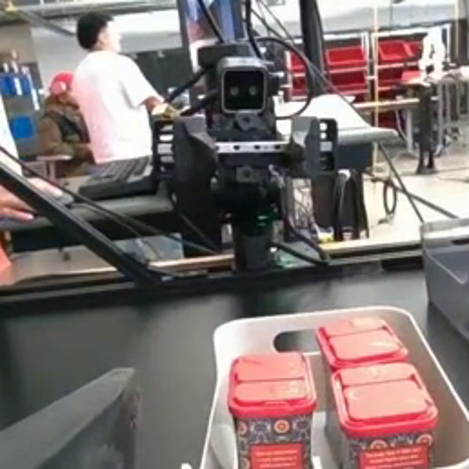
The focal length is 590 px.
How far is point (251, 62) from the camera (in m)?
0.577
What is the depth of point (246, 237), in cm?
74.9
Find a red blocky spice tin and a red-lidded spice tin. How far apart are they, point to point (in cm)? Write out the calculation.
Red blocky spice tin: at (271, 382), depth ≈ 33.9 cm
Red-lidded spice tin: at (360, 342), depth ≈ 34.5 cm
Offset in the image plane ≈ 5.7 cm
Depth offset = 34.5 - 33.9 = 0.6 cm
Total distance = sqrt(offset in the image plane^2 + depth offset^2) = sqrt(5.7^2 + 0.6^2) = 5.7 cm
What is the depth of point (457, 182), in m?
3.446
